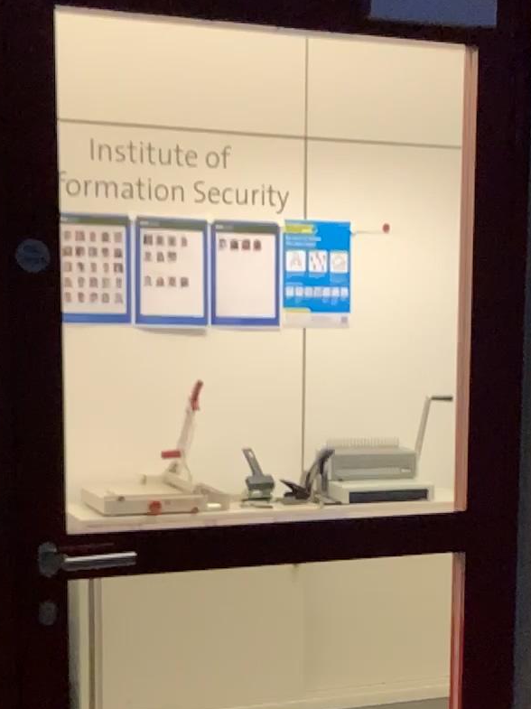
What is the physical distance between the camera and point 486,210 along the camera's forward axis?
2.99 metres

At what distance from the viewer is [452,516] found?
3.06 m

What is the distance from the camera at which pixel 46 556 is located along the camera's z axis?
107 inches

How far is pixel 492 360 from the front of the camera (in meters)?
3.00

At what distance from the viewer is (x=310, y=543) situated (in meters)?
2.99
